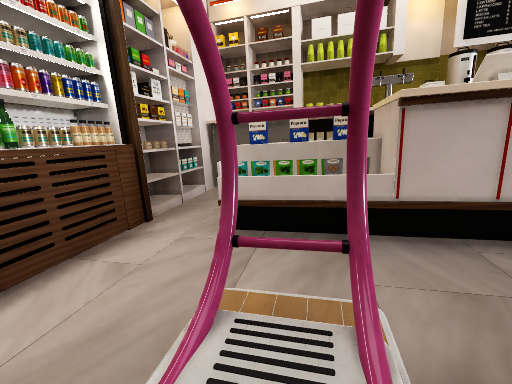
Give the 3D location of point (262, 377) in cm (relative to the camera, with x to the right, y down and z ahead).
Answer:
(1.1, 30.8, 40.2)

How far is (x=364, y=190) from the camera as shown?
0.589 m

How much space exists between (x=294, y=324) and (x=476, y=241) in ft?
4.977

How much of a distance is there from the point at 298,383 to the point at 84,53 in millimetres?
2313

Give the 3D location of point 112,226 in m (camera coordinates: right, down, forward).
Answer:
(-1.063, 0.255, 1.792)

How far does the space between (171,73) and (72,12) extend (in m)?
1.068

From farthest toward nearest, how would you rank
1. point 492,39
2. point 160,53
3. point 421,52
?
point 421,52 > point 492,39 > point 160,53

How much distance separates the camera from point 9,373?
2.431 ft

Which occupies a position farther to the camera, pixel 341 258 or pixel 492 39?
pixel 492 39

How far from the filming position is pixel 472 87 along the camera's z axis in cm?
118.2

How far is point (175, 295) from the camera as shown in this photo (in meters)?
1.076

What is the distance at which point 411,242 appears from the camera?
4.781 ft

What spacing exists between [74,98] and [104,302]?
1.408m

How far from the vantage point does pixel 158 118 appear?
243.8cm

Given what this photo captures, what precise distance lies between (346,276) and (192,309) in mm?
710

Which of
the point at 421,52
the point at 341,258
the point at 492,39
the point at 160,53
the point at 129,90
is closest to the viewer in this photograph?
the point at 341,258

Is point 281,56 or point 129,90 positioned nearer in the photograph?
point 129,90

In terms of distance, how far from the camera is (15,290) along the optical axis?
1186 millimetres

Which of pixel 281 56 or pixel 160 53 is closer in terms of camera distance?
pixel 160 53

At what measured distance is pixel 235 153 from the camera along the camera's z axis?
677mm

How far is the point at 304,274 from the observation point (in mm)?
1183

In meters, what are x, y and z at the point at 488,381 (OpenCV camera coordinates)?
(0.614, 0.500, 0.639)

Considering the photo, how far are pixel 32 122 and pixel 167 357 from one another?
79.85 inches
